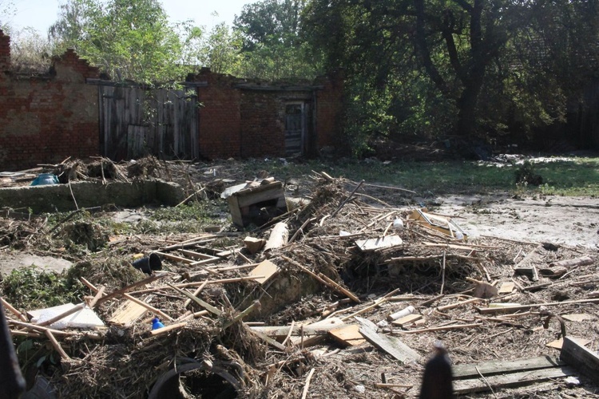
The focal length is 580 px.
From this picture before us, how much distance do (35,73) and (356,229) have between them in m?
11.0

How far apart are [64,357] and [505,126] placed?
21.7m

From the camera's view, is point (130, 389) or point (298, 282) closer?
point (130, 389)

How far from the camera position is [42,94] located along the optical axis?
14828 mm

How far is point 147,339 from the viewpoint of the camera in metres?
4.37

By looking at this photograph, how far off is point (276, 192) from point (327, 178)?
90cm

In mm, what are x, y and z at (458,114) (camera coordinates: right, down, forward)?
(6001, -3204, 22031)

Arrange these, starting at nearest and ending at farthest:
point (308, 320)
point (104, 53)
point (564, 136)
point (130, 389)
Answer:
point (130, 389) < point (308, 320) < point (104, 53) < point (564, 136)

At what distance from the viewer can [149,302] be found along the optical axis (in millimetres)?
5125

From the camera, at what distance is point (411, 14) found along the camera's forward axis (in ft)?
69.1

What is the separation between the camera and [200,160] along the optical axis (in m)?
18.1

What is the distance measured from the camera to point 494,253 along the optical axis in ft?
24.2

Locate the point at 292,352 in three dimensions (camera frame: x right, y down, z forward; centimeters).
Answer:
(-5, 122, 467)

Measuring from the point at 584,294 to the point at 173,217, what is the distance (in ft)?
20.5

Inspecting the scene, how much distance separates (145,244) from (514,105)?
18979 millimetres

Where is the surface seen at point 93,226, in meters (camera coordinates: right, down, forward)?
(-2.58, 0.34, 7.34)

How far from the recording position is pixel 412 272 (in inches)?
262

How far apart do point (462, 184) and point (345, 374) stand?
10.9m

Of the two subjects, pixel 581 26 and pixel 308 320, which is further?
pixel 581 26

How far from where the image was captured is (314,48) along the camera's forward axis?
22109mm

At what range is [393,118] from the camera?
2161 centimetres

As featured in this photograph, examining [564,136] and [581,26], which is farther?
[564,136]

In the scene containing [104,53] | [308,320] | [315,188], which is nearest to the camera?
[308,320]
